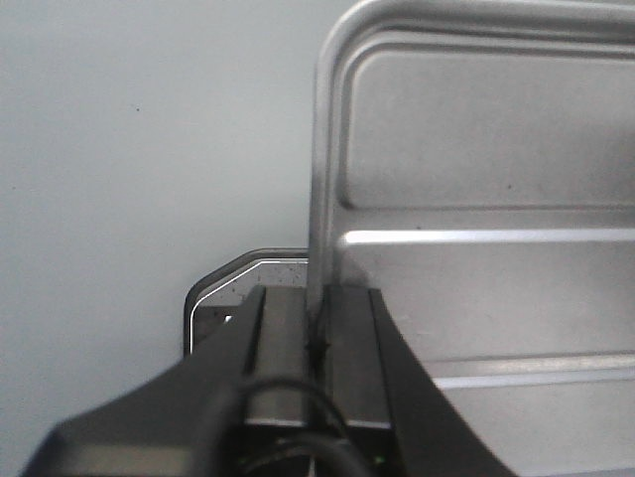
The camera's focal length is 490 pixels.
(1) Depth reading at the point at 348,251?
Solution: 12.2 centimeters
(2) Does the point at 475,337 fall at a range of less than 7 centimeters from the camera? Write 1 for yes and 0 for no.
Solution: 0
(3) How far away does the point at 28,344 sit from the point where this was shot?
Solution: 90.3 centimeters
